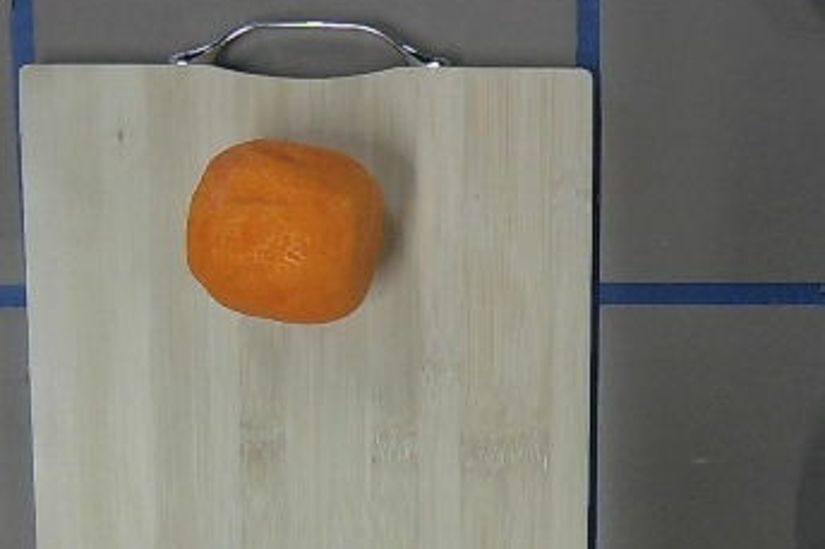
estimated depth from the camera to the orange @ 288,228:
0.412 meters
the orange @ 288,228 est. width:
0.076 meters
